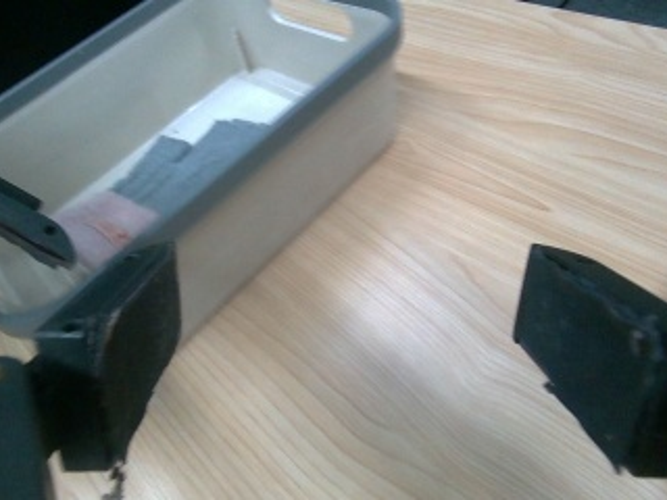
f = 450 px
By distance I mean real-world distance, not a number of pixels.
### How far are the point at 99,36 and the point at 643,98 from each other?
14.5 inches.

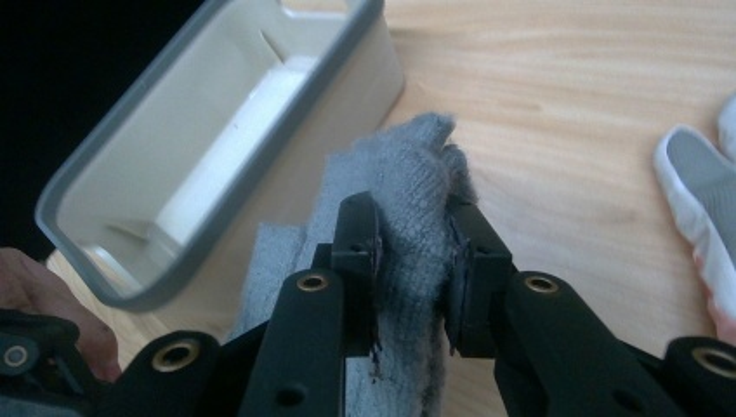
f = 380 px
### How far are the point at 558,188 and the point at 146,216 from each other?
13.7 inches.

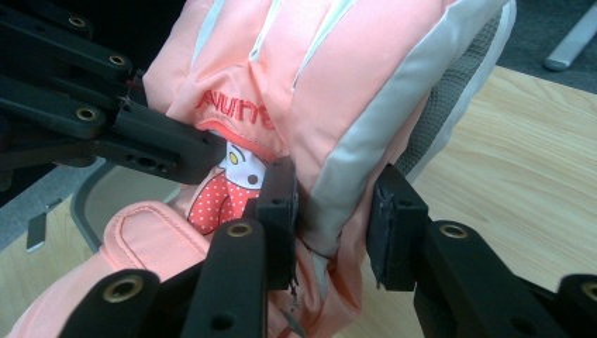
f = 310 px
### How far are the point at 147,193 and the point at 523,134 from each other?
15.8 inches.

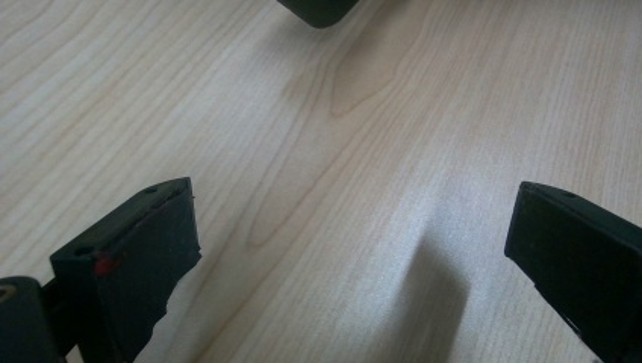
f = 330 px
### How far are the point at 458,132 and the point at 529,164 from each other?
1.2 inches.

